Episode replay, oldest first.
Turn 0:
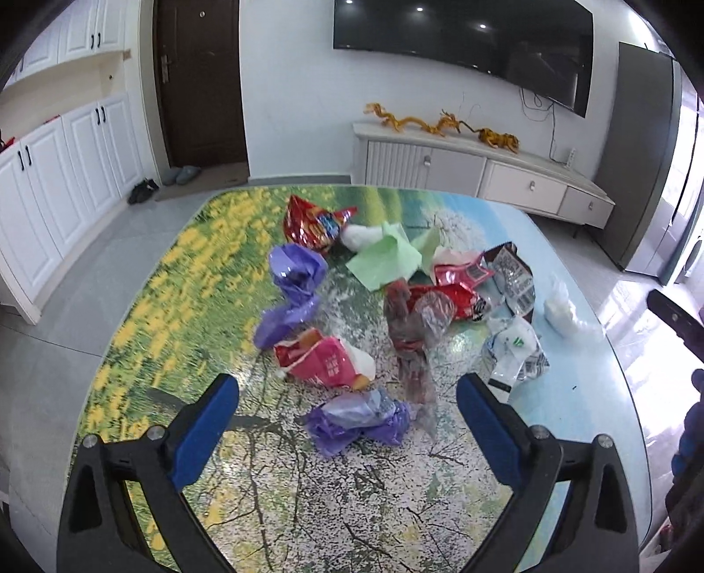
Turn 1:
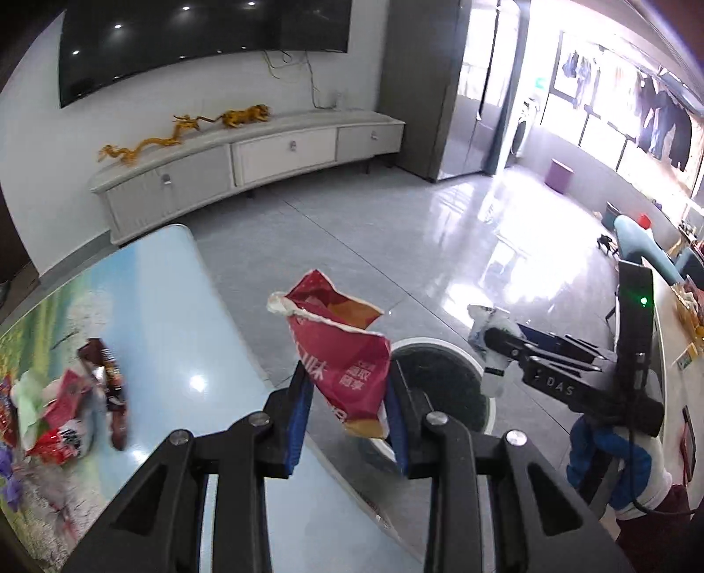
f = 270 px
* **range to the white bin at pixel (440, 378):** 20.0 inches
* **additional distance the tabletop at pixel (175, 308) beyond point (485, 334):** 1.6 inches
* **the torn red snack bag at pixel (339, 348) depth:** 4.0 inches
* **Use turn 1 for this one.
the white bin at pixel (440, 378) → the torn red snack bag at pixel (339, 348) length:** 18.6 inches
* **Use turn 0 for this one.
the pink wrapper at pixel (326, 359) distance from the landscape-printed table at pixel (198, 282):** 7.2 inches
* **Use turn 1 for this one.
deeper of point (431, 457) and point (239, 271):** point (239, 271)
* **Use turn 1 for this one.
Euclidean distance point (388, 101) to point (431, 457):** 81.2 inches
